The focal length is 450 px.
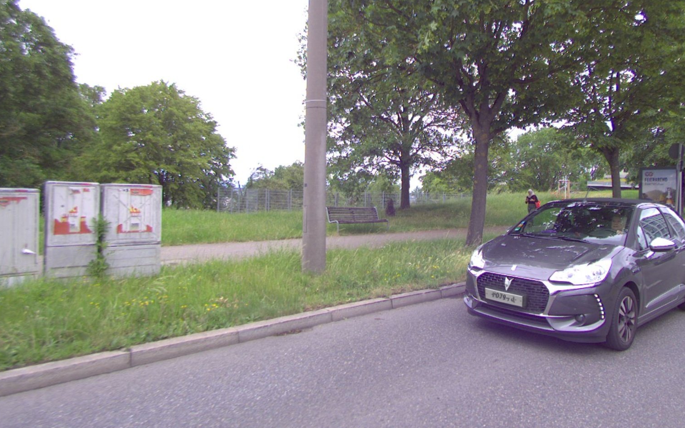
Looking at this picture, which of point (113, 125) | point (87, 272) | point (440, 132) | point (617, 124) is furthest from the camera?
point (113, 125)

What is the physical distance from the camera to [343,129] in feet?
66.5

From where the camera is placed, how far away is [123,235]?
6.68 metres

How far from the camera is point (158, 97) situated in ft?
135

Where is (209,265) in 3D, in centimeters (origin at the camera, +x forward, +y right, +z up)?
(716, -205, -77)

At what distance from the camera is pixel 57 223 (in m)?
6.15

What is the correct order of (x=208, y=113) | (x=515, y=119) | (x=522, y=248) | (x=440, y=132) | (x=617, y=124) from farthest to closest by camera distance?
(x=208, y=113) → (x=440, y=132) → (x=617, y=124) → (x=515, y=119) → (x=522, y=248)

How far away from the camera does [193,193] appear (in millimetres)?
42569

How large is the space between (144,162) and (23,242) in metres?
36.1

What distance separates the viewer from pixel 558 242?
480 cm

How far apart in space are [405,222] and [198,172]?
35.6 metres

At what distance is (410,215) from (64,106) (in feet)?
81.7

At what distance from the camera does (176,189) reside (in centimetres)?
4381

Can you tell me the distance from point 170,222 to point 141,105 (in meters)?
33.7

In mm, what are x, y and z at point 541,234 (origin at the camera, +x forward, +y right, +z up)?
(5136, 2301, -225)

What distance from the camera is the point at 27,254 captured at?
601cm

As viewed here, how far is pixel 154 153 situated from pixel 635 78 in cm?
3786

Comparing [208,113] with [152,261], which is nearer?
[152,261]

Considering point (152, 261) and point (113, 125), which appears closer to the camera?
point (152, 261)

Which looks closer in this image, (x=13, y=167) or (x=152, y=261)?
(x=152, y=261)

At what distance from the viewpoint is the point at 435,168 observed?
72.9 ft

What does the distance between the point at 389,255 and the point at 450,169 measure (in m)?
10.2

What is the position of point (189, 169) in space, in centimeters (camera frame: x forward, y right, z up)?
(4357, -1452, 407)
